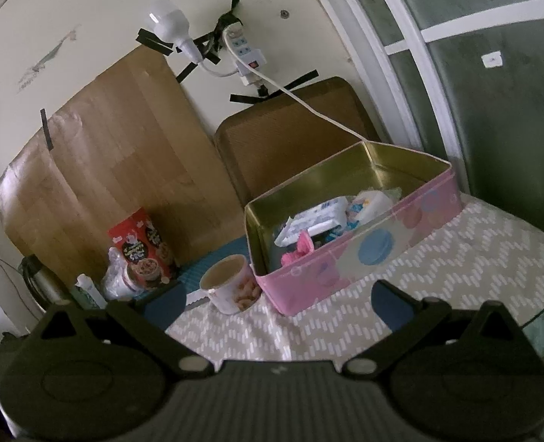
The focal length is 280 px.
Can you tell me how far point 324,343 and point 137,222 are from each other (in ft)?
1.662

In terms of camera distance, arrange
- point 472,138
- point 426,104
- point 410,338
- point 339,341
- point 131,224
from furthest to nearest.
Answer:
1. point 131,224
2. point 426,104
3. point 472,138
4. point 339,341
5. point 410,338

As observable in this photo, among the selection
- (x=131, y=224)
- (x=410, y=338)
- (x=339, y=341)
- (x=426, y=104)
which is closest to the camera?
(x=410, y=338)

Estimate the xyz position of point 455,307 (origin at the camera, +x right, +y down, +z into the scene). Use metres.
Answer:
(0.184, 0.088, 0.232)

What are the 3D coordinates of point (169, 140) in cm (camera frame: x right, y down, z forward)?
(-24.8, -19.3, 63.5)

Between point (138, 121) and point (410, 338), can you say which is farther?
point (138, 121)

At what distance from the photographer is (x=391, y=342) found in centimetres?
6.4

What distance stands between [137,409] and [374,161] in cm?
62.7

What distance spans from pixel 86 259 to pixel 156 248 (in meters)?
0.304

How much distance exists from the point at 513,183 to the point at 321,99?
17.74 inches

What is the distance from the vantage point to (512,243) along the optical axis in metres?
0.238

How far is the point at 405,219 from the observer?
319mm

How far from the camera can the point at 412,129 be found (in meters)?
0.620

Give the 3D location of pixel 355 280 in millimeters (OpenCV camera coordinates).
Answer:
(104, 75, 341)

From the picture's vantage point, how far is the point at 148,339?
0.065 meters

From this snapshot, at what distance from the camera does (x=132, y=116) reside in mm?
603

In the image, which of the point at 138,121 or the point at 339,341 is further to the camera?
the point at 138,121

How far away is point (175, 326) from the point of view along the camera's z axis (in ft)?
1.491

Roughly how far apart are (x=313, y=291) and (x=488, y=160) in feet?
1.207

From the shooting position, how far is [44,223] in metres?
0.663

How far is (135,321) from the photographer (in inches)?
2.89

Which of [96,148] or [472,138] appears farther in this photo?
[96,148]

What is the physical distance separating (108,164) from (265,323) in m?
0.574
